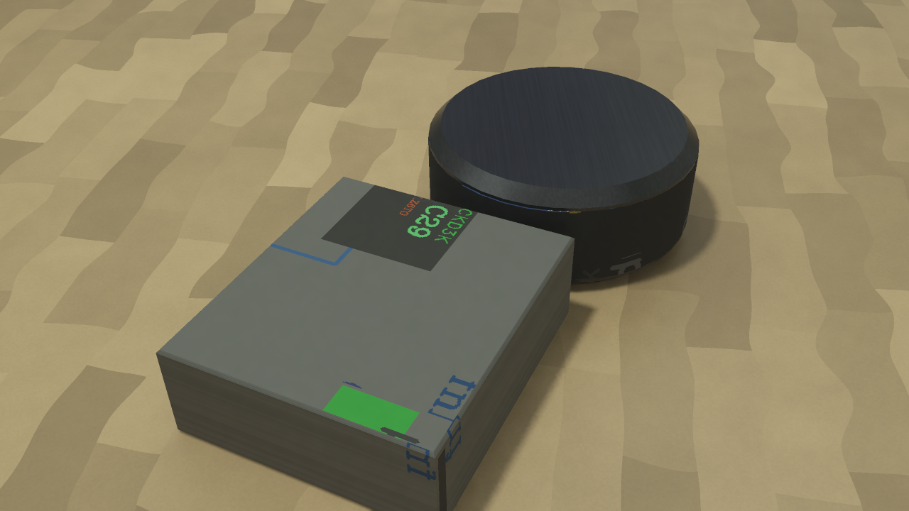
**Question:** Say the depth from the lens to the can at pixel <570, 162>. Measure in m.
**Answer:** roughly 0.268 meters

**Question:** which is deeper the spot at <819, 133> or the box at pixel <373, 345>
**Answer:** the spot at <819, 133>

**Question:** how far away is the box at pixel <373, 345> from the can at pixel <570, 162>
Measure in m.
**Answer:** roughly 0.088 meters

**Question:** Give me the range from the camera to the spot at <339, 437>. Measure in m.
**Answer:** roughly 0.202 meters

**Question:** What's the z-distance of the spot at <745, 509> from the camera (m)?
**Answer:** roughly 0.213 meters

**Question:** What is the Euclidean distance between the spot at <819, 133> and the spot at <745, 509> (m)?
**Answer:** roughly 0.187 meters

